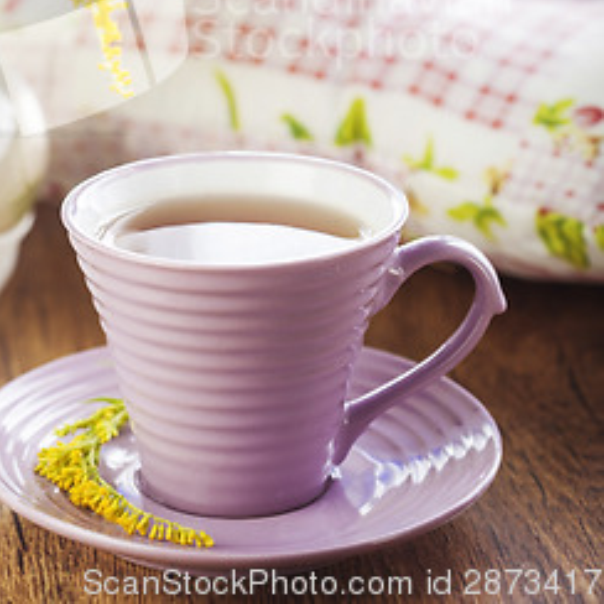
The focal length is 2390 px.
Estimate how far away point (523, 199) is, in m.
0.72
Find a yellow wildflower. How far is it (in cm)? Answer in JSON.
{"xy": [95, 488], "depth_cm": 59.3}
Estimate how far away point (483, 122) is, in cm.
73.3
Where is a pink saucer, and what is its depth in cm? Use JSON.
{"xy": [323, 530], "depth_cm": 58.1}
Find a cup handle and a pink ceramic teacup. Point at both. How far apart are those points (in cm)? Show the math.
Cup handle: pixel (446, 350), depth ≈ 61.1 cm
Pink ceramic teacup: pixel (251, 318), depth ≈ 57.1 cm
Gap across the image ≈ 5.3 cm
Depth gap = 61.1 - 57.1 = 4.0 cm
Total distance = √(gap across the image² + depth gap²) = √(5.3² + 4.0²) = 6.6 cm
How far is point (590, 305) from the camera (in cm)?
74.5
